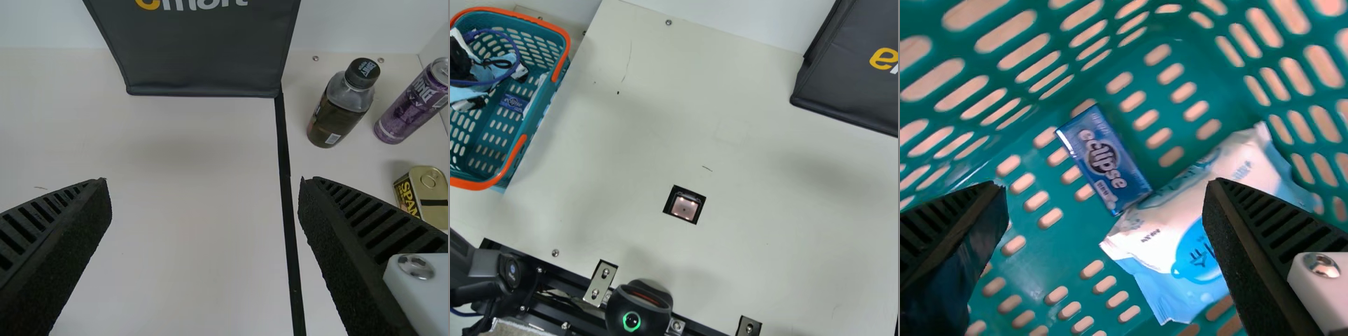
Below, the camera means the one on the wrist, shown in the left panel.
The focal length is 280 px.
[request] Are the camera and the purple can seen at (413, 101) separated by more than 300 millimeters? Yes or no?
[reply] yes
[request] Are the camera and the yellow tin seen at (426, 196) separated by more than 200 millimeters? Yes or no?
[reply] yes
[request] Are the camera and the dark-capped bottle seen at (340, 108) separated by more than 300 millimeters? Yes or no?
[reply] yes
[request] Are the camera and point (181, 286) separated by more than 200 millimeters? Yes or no?
[reply] yes
